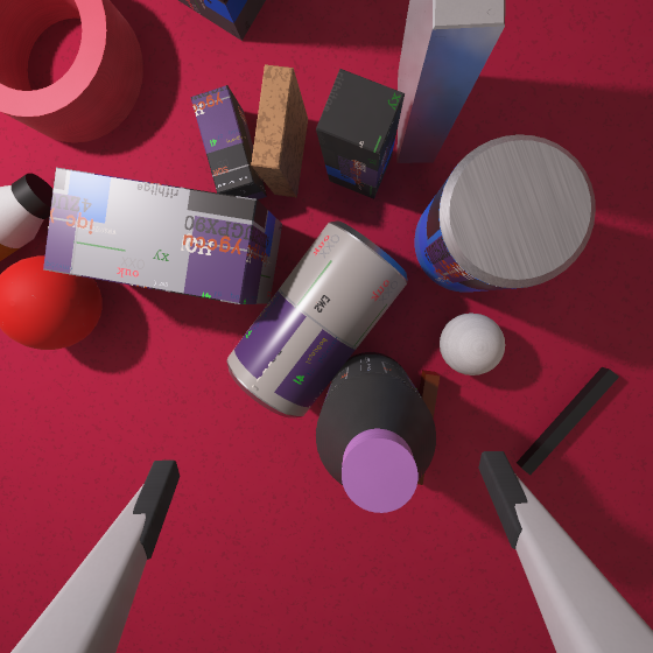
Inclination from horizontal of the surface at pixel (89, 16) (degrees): 0
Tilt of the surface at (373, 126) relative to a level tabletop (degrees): 0
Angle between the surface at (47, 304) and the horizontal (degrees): 36
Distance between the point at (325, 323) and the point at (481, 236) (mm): 101
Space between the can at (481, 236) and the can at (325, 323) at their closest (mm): 15
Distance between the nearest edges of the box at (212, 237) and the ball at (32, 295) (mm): 5
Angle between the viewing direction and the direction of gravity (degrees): 6
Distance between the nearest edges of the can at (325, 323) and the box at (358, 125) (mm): 30
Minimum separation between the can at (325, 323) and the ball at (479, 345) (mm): 41
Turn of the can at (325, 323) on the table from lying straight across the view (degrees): 53
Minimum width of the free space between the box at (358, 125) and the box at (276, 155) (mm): 22
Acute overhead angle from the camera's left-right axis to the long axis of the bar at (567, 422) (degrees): 51
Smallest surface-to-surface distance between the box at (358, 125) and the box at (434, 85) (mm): 4
